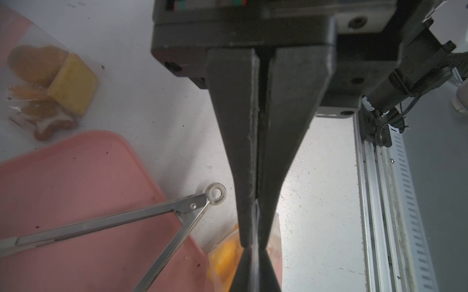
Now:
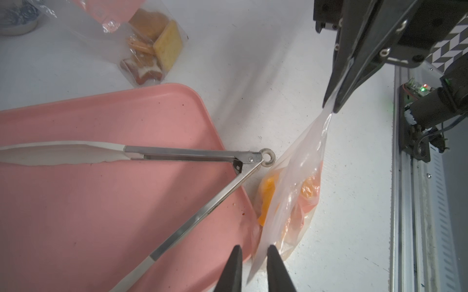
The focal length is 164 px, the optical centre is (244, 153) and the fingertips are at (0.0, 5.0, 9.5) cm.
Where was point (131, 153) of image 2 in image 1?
[30, 244]
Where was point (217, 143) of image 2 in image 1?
[155, 192]
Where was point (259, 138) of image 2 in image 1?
[208, 168]
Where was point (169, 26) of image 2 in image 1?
[67, 62]
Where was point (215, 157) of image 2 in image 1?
[149, 215]
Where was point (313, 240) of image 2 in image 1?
[283, 268]
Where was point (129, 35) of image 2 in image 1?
[12, 84]
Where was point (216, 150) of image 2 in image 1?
[150, 206]
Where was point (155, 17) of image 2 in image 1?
[45, 55]
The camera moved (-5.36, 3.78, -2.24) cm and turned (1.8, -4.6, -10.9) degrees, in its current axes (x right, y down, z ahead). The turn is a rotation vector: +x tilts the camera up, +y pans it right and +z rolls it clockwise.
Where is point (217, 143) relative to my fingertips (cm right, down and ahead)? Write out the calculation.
Same point in image 1: (155, 192)
Lens distortion: small
With the camera's turn undone = (155, 192) rotated by (-1.8, 4.6, 10.9) degrees = (165, 180)
Disparity in x = 165 − 217 = -52 px
Pixels from centre = 165 − 244 = -79 px
Depth = (focal length × move right − pixels from centre × move ahead) ÷ disparity = (164 × (-5.36) − (-79) × (-2.24)) ÷ (-52) = (-879.04 − 176.96) ÷ (-52) = -1056 ÷ (-52) = 20.3 cm
Right of the camera = (x − centre x) × depth ÷ focal length = (217 − 244) × 20.3 ÷ 164 = -3.3 cm
Down from the camera = (y − centre y) × depth ÷ focal length = (143 − 153) × 20.3 ÷ 164 = -1.2 cm
From the fingertips = (right, down, depth) − fingertips = (-3.3, -1.2, 20.3) − (0.0, 5.0, 9.5) = (-3.3, -6.2, 10.8) cm
Between the fingers? no
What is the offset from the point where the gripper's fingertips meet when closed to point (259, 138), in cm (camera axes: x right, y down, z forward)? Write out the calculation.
Same point in image 1: (208, 168)
Lens distortion: small
With the camera's turn undone = (208, 168) rotated by (-1.8, 4.6, 10.9) degrees = (219, 167)
Disparity in x = 219 − 259 = -40 px
Pixels from centre = 219 − 244 = -25 px
Depth = (focal length × move right − pixels from centre × move ahead) ÷ disparity = (164 × (-5.36) − (-25) × (-2.24)) ÷ (-40) = (-879.04 − 56) ÷ (-40) = -935.04 ÷ (-40) = 23.4 cm
Right of the camera = (x − centre x) × depth ÷ focal length = (259 − 244) × 23.4 ÷ 164 = 2.1 cm
Down from the camera = (y − centre y) × depth ÷ focal length = (138 − 153) × 23.4 ÷ 164 = -2.1 cm
From the fingertips = (right, down, depth) − fingertips = (2.1, -2.1, 23.4) − (0.0, 5.0, 9.5) = (2.1, -7.1, 13.9) cm
Between the fingers? no
